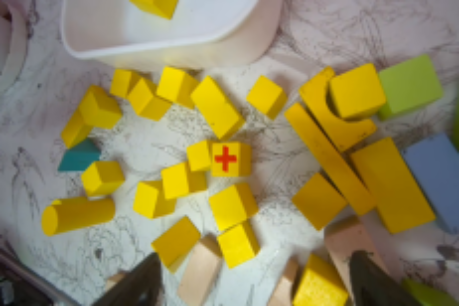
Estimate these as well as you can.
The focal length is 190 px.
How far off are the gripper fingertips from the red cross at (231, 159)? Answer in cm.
9.1
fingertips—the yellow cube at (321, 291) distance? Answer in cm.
7.6
